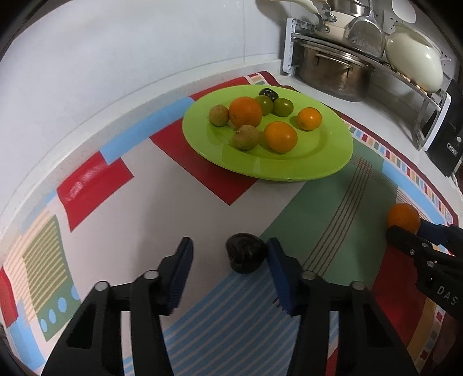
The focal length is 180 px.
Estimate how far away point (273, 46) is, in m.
0.312
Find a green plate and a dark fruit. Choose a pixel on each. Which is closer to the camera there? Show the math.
Green plate: at (324, 165), depth: about 15.8 cm
Dark fruit: at (246, 256), depth: about 10.8 cm
Comparison: 10.8 < 15.8
Answer: dark fruit
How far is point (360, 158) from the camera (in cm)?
18.8
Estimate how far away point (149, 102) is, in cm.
21.1
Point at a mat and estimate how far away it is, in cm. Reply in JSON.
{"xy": [95, 185], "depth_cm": 17.2}
